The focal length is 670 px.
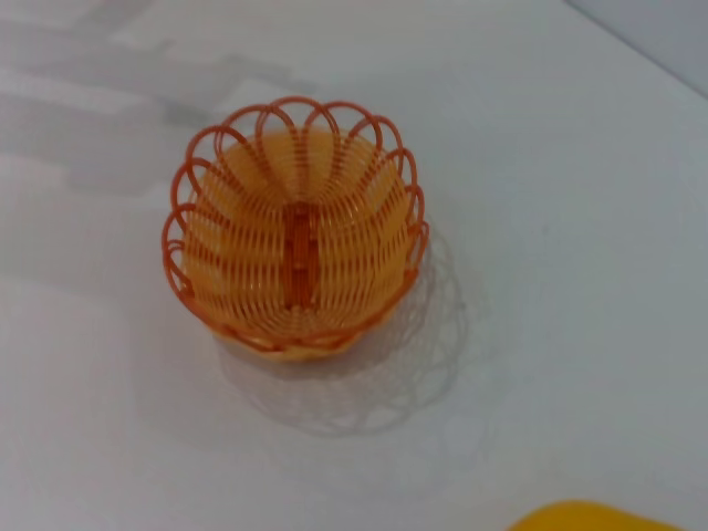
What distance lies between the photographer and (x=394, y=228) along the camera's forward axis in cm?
34.0

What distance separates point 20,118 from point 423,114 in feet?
0.89

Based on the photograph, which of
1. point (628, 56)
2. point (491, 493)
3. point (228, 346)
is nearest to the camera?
point (491, 493)

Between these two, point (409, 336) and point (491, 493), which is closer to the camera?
point (491, 493)

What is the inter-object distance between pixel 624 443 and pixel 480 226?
14.3 centimetres

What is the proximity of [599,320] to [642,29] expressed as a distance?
0.30m

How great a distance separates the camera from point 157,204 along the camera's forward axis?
39.0cm

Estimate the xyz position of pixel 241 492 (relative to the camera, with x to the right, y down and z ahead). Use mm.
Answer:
(-47, 89, 266)

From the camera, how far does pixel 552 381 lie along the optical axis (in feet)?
1.00

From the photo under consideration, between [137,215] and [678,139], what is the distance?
1.129ft

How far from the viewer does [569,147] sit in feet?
1.43

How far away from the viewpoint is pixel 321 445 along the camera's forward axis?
0.923 ft

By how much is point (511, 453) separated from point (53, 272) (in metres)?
0.24

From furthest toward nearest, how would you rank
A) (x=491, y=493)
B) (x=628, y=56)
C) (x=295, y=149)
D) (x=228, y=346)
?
(x=628, y=56) → (x=295, y=149) → (x=228, y=346) → (x=491, y=493)

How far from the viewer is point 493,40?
53.9 cm

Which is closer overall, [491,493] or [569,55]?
[491,493]

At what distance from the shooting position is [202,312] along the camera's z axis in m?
0.28

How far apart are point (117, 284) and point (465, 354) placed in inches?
7.04

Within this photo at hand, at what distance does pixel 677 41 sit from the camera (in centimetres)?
49.4

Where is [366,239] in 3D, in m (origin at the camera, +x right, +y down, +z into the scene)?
(0.003, -0.015, 0.354)

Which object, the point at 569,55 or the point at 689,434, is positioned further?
the point at 569,55

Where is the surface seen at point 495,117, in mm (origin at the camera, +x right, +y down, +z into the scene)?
(92, -102, 459)

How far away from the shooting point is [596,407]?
0.30m
